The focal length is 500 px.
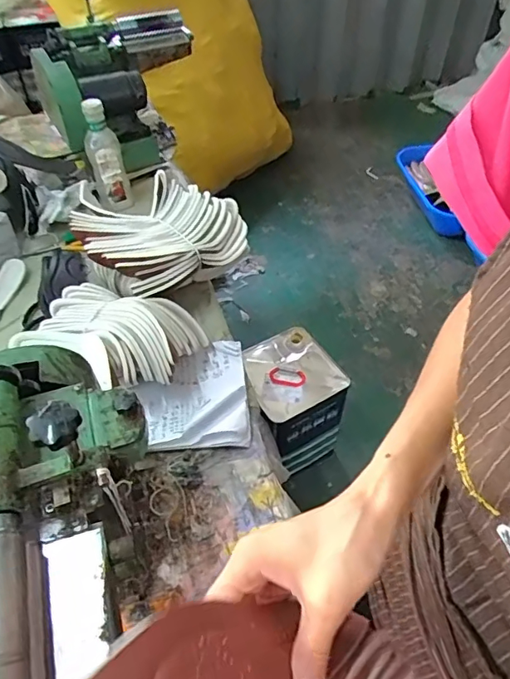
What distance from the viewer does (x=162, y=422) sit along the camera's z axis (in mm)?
730

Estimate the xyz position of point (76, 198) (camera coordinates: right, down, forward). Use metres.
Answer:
(-0.393, -0.309, 1.089)

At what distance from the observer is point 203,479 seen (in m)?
0.679

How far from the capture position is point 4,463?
418 mm

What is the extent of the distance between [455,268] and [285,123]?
1.228 m

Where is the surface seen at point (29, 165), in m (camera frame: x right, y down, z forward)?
(-0.543, -0.419, 1.192)

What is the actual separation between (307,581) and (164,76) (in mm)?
1995

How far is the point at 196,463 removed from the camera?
69.7 cm

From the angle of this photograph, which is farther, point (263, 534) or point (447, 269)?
point (447, 269)

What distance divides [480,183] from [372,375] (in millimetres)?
1406

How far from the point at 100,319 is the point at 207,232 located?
0.833ft

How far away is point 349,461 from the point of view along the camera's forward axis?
147.9 cm

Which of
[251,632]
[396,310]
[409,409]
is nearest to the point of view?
[251,632]

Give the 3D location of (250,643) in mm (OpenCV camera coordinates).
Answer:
(-2, 160, 261)

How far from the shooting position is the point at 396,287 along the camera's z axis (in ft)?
6.453

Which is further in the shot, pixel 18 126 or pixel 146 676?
pixel 18 126

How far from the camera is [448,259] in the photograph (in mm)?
2091

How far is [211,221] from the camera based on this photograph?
2.949 ft

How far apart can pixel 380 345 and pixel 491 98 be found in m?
1.531

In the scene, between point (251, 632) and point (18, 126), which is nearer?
point (251, 632)

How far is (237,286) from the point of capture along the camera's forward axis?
198.9cm

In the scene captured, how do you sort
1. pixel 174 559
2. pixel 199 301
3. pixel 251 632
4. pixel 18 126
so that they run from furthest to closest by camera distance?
1. pixel 18 126
2. pixel 199 301
3. pixel 174 559
4. pixel 251 632

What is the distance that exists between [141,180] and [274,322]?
829 mm
